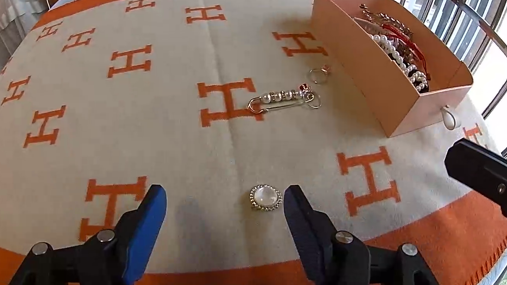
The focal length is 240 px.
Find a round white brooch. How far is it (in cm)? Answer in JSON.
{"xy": [265, 197], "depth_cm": 13.6}
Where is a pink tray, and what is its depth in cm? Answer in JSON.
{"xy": [359, 53], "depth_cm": 17.4}
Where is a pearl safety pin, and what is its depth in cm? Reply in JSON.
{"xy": [281, 100], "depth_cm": 18.0}
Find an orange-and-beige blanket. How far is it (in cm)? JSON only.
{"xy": [162, 107], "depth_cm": 18.2}
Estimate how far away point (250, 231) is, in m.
0.126
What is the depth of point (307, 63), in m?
0.205
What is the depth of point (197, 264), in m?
0.116
